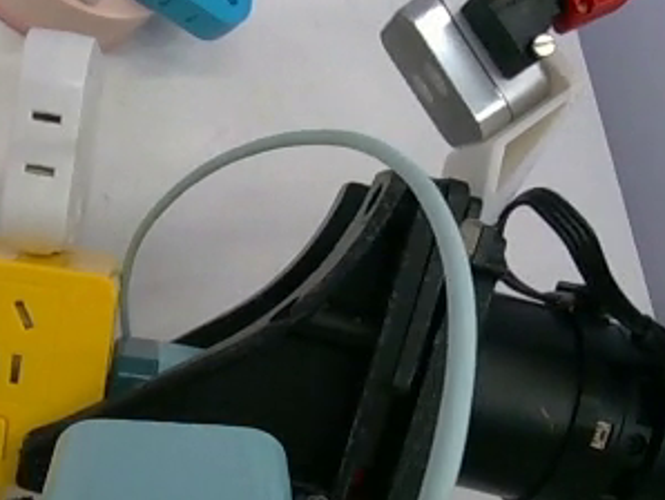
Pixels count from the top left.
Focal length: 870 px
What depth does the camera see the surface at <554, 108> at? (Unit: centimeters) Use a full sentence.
The range from the camera to the surface at <554, 108> is 23.6 centimeters.
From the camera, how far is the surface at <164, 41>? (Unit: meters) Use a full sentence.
The surface at <164, 41> lies at roughly 0.387 meters from the camera.
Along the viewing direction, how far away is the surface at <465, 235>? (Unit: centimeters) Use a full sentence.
Seen from the camera, the surface at <465, 235> lies at a depth of 21.1 centimeters.
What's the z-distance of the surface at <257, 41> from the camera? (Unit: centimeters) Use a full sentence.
The surface at <257, 41> has a depth from the camera of 43.2 centimeters.
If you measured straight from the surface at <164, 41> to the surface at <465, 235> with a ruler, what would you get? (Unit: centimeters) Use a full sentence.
The 3D distance between the surface at <164, 41> and the surface at <465, 235> comes to 22.2 centimeters.
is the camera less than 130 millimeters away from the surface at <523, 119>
no
